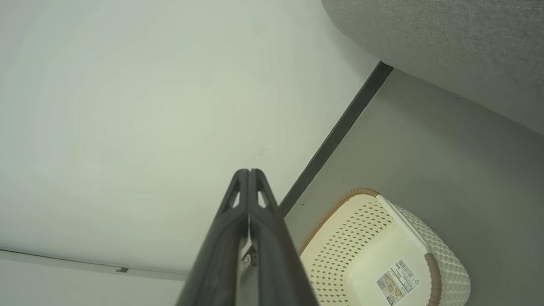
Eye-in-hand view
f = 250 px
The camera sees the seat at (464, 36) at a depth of 220 mm.
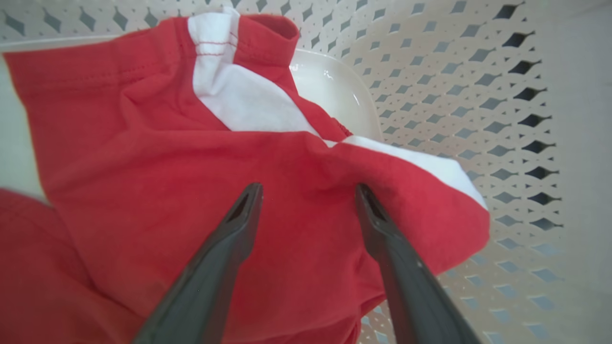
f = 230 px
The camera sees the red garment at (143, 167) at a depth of 116 mm.
